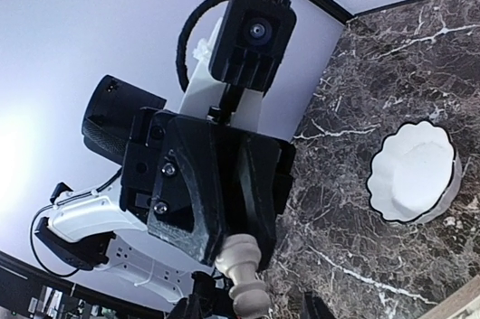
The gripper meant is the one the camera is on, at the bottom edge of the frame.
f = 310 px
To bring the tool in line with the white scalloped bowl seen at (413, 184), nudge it right.
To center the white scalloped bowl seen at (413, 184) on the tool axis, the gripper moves 0.218 m right and 0.110 m down.
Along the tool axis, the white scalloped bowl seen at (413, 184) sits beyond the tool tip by 0.259 m.
